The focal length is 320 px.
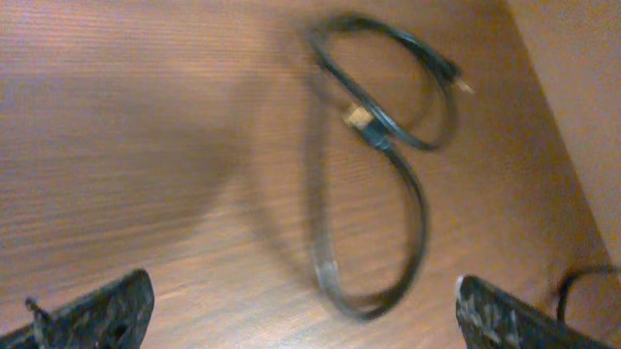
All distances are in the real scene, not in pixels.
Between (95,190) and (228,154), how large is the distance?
0.062 meters

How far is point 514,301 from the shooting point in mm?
74

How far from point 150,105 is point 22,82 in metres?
0.049

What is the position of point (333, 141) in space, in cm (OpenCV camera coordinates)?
(1.7, -2.1, 20.6)

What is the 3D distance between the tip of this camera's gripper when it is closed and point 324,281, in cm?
8.4

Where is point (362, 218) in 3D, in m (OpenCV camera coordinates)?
(0.034, 0.029, 0.199)

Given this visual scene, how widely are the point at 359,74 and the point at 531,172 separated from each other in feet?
0.721

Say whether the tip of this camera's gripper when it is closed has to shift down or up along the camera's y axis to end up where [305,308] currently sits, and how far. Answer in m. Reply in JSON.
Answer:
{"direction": "down", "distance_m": 0.036}

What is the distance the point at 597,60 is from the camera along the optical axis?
1.079 feet

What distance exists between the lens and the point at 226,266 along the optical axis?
152 mm

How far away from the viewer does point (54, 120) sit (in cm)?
13.5

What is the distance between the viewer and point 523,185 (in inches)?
12.00

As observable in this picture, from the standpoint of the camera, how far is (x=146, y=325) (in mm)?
92

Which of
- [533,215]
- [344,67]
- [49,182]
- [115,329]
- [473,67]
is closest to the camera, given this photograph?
[115,329]

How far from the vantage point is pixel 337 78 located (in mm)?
212

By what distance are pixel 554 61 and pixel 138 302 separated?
45.8 centimetres

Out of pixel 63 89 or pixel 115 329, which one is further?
pixel 63 89

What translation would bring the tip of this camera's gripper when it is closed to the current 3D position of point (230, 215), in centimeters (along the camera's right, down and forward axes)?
(-3.9, -1.3, 6.5)

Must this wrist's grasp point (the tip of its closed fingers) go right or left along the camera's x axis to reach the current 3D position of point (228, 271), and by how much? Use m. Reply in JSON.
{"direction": "left", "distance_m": 0.038}

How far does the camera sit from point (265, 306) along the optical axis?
15.5 cm

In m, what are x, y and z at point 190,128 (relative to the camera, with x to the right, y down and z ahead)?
(-0.061, -0.023, 0.163)

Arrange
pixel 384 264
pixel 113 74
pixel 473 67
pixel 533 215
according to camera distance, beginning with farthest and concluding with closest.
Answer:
pixel 473 67
pixel 533 215
pixel 384 264
pixel 113 74

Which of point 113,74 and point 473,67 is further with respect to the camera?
point 473,67

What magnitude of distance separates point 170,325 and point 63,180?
0.076m

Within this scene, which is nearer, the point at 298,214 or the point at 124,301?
the point at 124,301

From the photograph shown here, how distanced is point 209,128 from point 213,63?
4.1 cm

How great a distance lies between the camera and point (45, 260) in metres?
0.121
